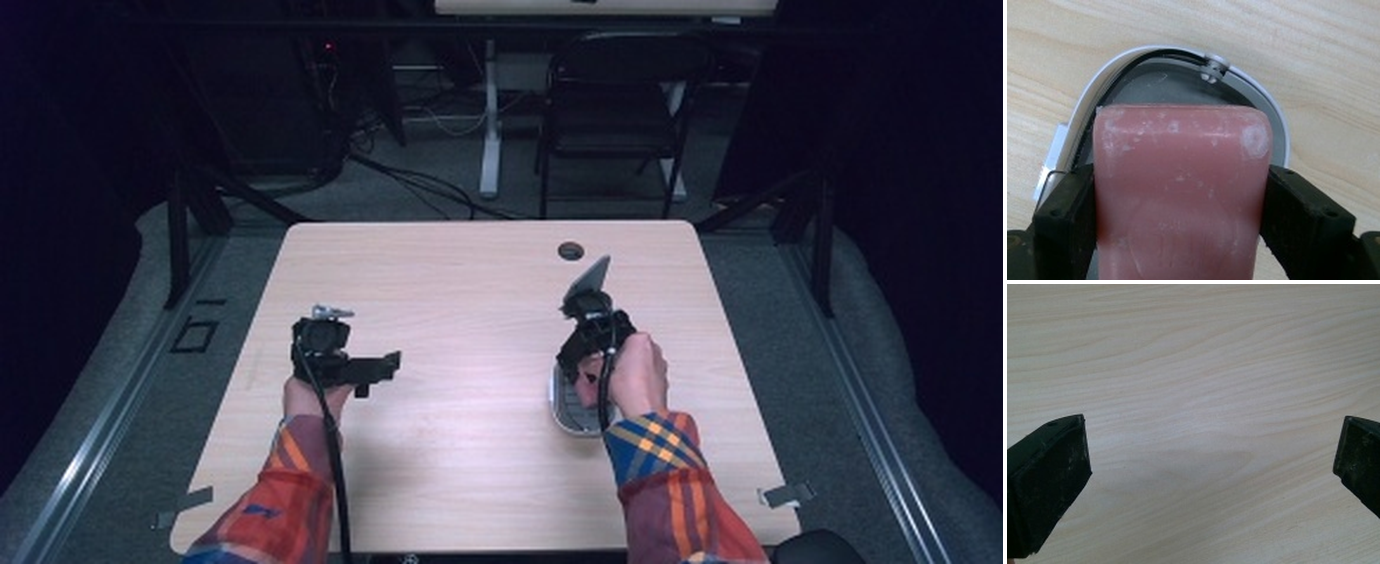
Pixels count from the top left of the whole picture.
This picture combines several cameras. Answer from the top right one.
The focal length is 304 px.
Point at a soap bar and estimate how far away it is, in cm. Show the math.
Pixel: (1177, 215)
Opposite edges: (1098, 217), (1259, 217)
Size in pixels = 1259 - 1098 = 161 px
Actual size ~ 4.5 cm
Depth = focal length * actual size / size in pixels = 304 * 4.5 / 161 = 8.5 cm
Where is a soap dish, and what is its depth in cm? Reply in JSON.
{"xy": [1087, 117], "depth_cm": 15.0}
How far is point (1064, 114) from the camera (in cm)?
16.4
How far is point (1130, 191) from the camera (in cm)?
8.2
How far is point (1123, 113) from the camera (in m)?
0.081
